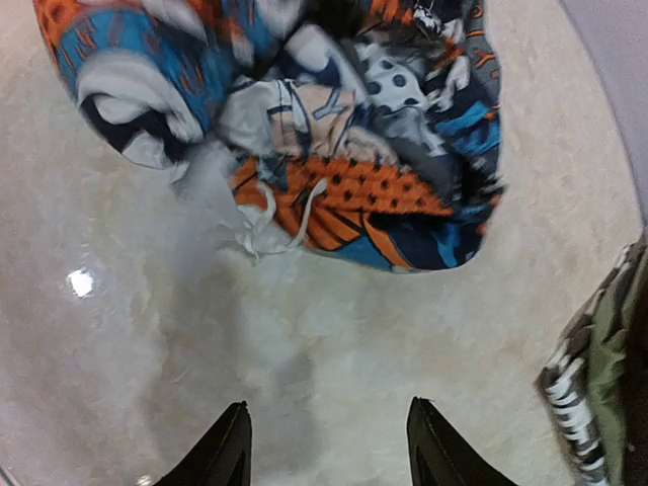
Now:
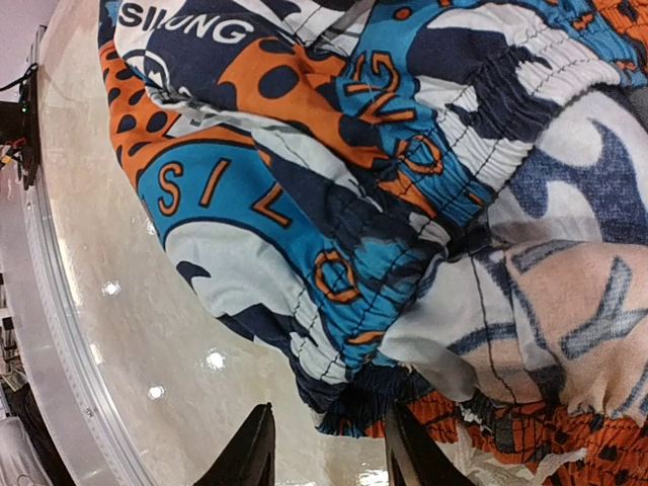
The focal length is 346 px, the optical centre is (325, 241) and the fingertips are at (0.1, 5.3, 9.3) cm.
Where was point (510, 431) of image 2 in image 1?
[286, 177]
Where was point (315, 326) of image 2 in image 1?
[181, 112]
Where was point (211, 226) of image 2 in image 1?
[118, 59]
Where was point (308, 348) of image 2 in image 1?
[181, 124]
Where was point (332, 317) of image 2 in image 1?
[193, 106]
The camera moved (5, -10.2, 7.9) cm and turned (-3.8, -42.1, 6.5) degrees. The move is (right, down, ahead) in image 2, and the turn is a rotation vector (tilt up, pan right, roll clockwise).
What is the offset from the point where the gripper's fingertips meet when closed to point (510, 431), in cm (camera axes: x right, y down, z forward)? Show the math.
Same point in image 1: (286, 177)
Lens distortion: too large to triangulate
Depth ≈ 7.4 cm
Right of the camera ≈ 5.0 cm
Down from the camera ≈ 5.1 cm
From the fingertips = (right, down, depth) - fingertips = (5.0, 5.1, 7.4) - (0.1, 5.3, 9.3) = (4.9, -0.2, -1.9) cm
Is that point where the fingertips would close? maybe
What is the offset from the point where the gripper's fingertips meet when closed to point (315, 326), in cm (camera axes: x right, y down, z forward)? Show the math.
Same point in image 1: (181, 112)
Lens distortion: large, but it mostly cancels out here
With the camera's turn undone = (181, 112) rotated by (3.8, 42.1, -6.5) degrees = (431, 92)
Parallax in y = 92 - 326 = -234 px
Pixels from centre = 92 - 241 = -149 px
Depth = (focal length * move down - pixels from centre * move ahead) / parallax = (346 * (-10.2) - (-149) * 7.9) / (-234) = (-3529.2 - (-1177.1)) / (-234) = -2352.1 / (-234) = 10.1 cm
Right of the camera = (x - centre x) * depth / focal length = (315 - 325) * 10.1 / 346 = -0.3 cm
Down from the camera = (y - centre y) * depth / focal length = (326 - 241) * 10.1 / 346 = 2.5 cm
From the fingertips = (right, down, depth) - fingertips = (-0.3, 2.5, 10.1) - (0.1, 5.3, 9.3) = (-0.4, -2.8, 0.8) cm
Is that point where the fingertips would close? no
